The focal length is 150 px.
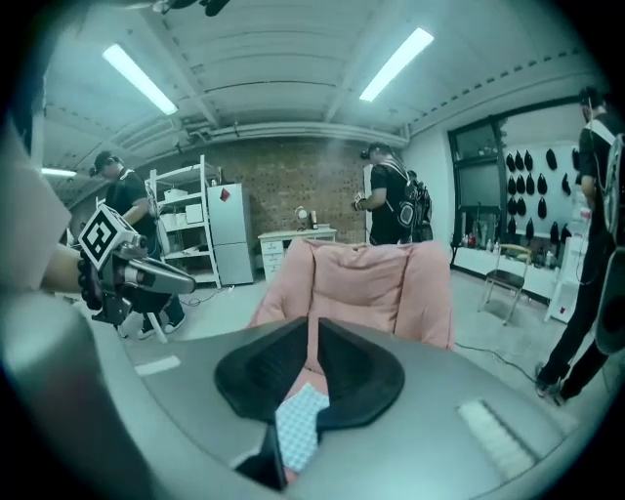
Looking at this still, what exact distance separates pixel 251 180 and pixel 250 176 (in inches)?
3.10

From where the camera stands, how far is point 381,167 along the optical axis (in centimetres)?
106.0

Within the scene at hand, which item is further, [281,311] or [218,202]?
[218,202]

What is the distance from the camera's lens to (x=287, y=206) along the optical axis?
2.71 meters

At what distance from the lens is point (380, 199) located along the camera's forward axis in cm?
109.3

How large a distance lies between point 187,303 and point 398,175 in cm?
278.8

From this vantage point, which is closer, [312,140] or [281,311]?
[281,311]

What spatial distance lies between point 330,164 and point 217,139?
2212 mm

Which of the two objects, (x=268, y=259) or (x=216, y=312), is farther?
(x=268, y=259)

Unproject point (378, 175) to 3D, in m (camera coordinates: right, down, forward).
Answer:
(0.496, -0.557, 1.056)

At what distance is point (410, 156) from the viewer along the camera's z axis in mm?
2763

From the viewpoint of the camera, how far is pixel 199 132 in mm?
1744

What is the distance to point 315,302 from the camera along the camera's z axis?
58.0 cm

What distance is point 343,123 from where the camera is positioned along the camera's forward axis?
2399 millimetres

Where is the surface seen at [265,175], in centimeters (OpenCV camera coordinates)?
(-94.9, -130.3, 250.6)

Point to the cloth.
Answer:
[298, 426]

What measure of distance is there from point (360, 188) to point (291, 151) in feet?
5.35

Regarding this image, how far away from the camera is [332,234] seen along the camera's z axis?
97.73 inches
